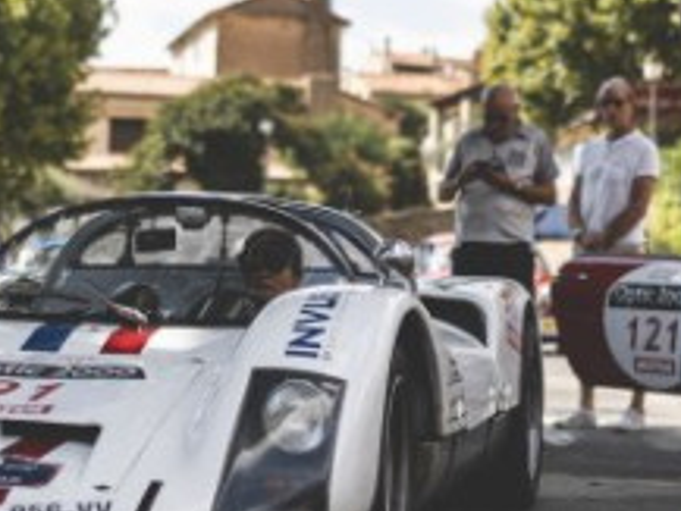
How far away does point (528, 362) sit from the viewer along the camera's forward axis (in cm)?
728

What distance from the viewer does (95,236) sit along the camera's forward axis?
6.18 meters

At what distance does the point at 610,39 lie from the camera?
1830 inches

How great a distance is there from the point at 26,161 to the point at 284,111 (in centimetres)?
3175

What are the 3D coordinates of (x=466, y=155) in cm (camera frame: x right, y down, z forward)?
(67, -54, 1007)

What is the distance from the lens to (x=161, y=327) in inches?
215

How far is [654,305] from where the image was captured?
7.36 metres

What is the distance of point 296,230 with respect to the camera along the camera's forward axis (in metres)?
6.17

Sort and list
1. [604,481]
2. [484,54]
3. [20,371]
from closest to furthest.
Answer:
[20,371] → [604,481] → [484,54]

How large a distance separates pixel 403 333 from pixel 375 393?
54 centimetres

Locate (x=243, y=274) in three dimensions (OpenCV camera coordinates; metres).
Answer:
(-0.31, 0.06, 5.90)

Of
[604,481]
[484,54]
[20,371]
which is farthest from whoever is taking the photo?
[484,54]

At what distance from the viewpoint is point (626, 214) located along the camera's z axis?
984 centimetres

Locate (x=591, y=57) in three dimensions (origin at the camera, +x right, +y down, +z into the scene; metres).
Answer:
(6.25, -4.93, 47.09)

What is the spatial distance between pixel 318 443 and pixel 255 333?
1.53 feet

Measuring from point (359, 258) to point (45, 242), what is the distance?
3.42 ft

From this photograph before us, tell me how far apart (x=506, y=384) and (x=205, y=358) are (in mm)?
1855

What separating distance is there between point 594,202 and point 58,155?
3427 centimetres

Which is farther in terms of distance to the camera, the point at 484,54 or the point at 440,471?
the point at 484,54

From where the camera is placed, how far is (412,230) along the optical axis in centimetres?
6336

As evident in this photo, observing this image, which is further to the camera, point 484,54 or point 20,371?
point 484,54

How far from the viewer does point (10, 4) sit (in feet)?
143
